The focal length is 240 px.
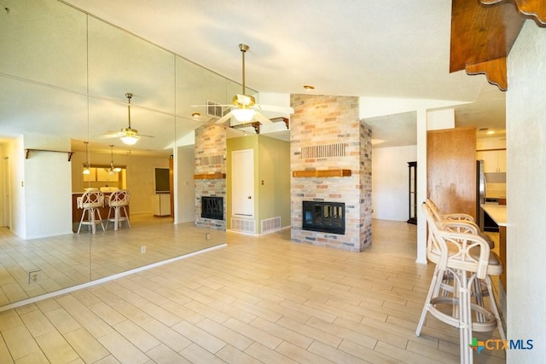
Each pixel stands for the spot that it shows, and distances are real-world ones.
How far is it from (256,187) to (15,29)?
14.3 feet

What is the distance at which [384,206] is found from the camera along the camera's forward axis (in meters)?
8.15

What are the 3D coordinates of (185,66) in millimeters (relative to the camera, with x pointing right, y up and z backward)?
(-1486, 1971, -4109)

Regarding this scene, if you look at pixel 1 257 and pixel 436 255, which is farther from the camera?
pixel 1 257

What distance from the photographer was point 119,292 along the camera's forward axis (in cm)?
285

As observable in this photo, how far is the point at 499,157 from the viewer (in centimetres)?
646

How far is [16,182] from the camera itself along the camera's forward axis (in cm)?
287

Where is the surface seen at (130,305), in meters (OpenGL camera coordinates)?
(-1.50, -1.31, -2.55)

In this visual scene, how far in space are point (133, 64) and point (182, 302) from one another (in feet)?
11.0

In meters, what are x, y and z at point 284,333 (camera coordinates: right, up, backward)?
(0.10, -1.30, -2.07)

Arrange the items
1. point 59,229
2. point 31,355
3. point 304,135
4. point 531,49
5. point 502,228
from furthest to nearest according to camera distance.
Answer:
1. point 304,135
2. point 59,229
3. point 502,228
4. point 31,355
5. point 531,49

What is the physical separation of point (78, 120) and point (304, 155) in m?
3.69

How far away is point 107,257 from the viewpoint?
333 cm

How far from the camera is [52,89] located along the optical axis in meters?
2.87

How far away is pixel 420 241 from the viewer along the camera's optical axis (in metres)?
3.84

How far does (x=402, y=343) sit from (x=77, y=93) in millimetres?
4367

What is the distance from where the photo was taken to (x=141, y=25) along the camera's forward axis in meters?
2.92

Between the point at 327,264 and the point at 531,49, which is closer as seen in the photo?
the point at 531,49

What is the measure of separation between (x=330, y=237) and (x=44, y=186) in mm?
4425

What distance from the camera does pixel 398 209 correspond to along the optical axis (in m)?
7.88

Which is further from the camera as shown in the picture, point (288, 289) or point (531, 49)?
point (288, 289)

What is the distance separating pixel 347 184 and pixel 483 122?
2776mm

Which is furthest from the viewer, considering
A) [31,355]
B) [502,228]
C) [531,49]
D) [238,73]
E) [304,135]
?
[304,135]
